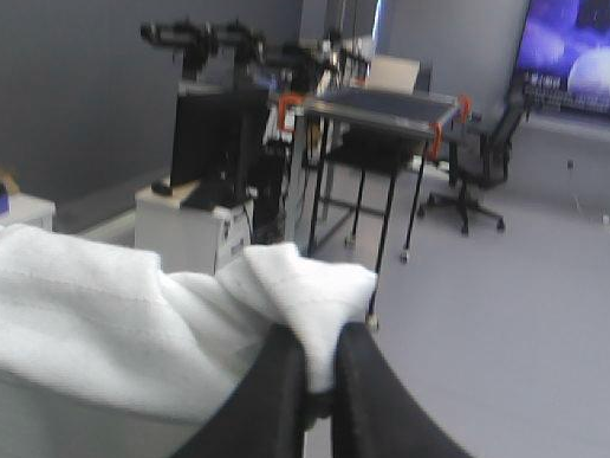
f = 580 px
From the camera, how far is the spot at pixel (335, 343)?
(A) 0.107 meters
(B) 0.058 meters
A
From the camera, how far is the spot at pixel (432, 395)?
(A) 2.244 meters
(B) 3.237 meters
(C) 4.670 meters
A
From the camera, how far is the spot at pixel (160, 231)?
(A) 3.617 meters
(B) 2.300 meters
B
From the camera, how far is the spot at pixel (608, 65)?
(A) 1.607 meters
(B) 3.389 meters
B
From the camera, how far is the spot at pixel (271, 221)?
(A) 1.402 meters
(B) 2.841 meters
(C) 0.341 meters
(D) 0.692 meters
B
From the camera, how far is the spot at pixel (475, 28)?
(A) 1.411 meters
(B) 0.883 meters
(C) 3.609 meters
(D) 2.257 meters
C
